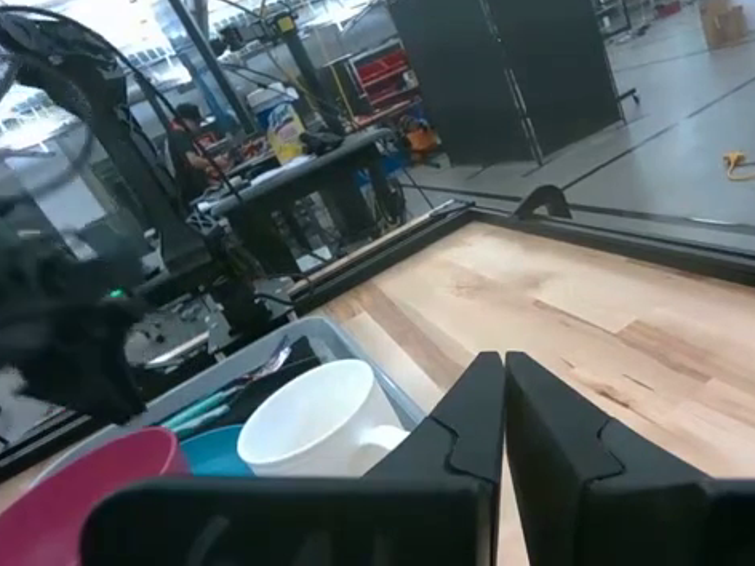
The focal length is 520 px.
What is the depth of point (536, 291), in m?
0.527
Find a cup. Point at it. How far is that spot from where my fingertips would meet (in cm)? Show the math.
Where the fingertips would meet: pixel (501, 368), depth ≈ 10.9 cm
Cup: pixel (323, 430), depth ≈ 27.3 cm
Forward = object depth − fingertip depth = 27.3 − 10.9 = 16.4 cm
Right of the fingertips ≈ -7.7 cm
Down from the fingertips ≈ 6.1 cm
Straight-line distance = √(forward² + right² + down²) = √(16.4² + (-7.7)² + 6.1²) = 19.1 cm
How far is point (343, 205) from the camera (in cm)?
134.5
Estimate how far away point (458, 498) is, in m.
0.035
